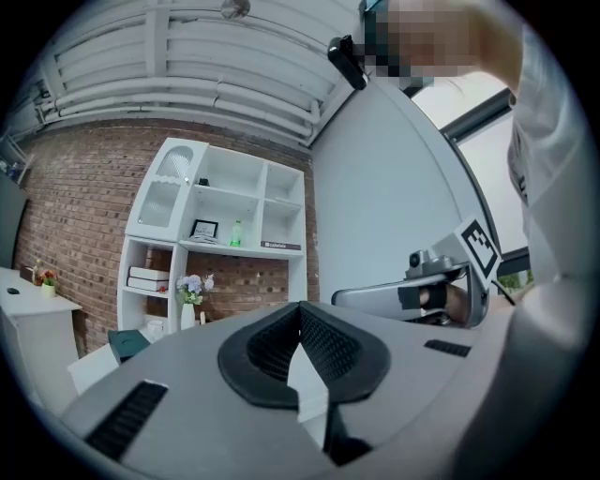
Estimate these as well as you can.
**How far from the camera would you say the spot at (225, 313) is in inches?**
32.1

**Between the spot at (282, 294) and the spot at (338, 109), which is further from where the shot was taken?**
spot at (338, 109)

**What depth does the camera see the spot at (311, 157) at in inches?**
64.7

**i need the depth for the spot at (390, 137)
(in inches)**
29.2

